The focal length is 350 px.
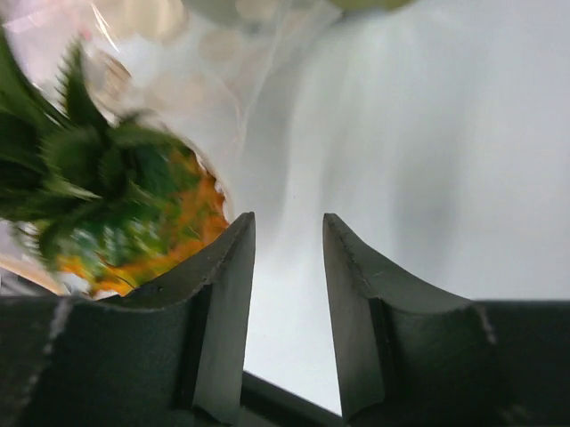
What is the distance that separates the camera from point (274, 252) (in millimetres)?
337

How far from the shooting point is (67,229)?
14.6 cm

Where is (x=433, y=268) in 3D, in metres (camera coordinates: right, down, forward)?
(0.108, 0.046, 0.255)

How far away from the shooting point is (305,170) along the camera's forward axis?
32.7 cm

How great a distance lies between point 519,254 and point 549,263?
1.6 cm

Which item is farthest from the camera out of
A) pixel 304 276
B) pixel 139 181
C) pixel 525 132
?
pixel 304 276

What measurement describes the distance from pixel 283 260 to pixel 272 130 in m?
0.127

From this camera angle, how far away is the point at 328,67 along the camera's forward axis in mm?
294

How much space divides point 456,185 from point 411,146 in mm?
46

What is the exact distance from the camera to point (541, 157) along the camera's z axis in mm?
226

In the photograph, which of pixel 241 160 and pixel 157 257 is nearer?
pixel 157 257

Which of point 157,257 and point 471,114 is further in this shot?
point 471,114

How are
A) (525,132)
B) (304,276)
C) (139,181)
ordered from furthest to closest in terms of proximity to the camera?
(304,276), (525,132), (139,181)

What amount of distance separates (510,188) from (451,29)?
0.124 metres

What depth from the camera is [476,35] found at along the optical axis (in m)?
0.258

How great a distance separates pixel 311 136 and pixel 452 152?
0.122 metres

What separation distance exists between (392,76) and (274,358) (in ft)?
0.873

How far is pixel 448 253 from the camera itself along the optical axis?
250mm

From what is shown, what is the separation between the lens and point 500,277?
23.0 centimetres

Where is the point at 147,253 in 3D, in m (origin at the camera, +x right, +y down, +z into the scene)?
(-0.062, 0.021, 0.154)

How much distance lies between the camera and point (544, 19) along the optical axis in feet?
0.775

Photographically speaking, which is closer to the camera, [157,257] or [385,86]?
[157,257]

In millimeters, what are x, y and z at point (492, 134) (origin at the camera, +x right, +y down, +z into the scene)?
(145, -50, 244)
